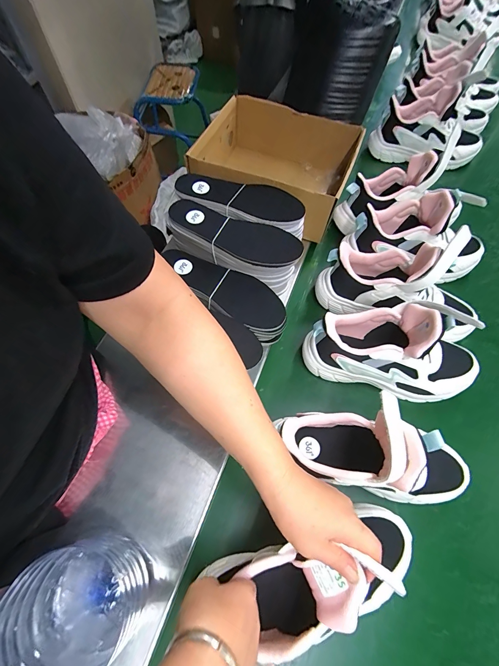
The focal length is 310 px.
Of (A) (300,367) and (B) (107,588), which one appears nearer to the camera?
(B) (107,588)

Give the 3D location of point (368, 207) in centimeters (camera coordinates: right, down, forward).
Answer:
(18.8, -19.8, 48.5)

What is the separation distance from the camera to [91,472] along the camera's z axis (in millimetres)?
393

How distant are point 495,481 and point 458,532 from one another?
0.091 m

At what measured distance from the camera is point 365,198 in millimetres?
540

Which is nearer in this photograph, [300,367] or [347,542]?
[347,542]

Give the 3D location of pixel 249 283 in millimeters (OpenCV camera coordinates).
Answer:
(0, -73, 459)

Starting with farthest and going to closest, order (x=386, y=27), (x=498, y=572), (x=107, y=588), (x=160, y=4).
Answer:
(x=160, y=4), (x=386, y=27), (x=498, y=572), (x=107, y=588)

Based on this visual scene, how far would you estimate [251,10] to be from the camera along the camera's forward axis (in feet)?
2.907

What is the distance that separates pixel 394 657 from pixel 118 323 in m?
0.451

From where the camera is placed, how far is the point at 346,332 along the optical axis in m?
0.452

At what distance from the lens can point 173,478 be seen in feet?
1.216

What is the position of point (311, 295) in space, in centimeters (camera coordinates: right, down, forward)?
(10.9, -6.5, 53.8)

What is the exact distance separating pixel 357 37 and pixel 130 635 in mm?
855

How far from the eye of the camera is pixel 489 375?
48.3 centimetres

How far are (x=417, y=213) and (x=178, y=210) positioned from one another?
392 mm

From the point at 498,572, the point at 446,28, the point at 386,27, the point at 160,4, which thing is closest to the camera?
the point at 498,572

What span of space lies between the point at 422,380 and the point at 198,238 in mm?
374

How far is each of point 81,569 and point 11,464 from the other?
20.1 cm

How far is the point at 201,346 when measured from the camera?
0.848ft

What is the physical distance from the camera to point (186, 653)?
19.5 cm

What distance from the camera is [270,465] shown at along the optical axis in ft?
0.843

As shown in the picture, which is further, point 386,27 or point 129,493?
point 386,27
